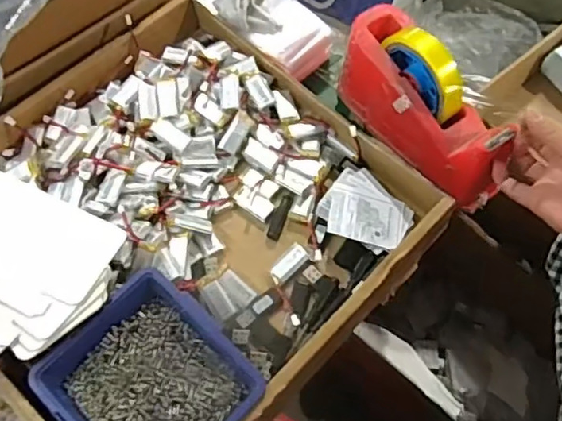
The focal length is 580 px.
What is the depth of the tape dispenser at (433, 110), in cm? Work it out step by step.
Edges: (349, 29), (510, 160)
Real size ≈ 20.1 cm
Apparent size = √((510 - 349)² + (160 - 29)²) = 208 px
Distance = focal length · real size / apparent size = 580 · 20.1 / 208 = 56.0 cm
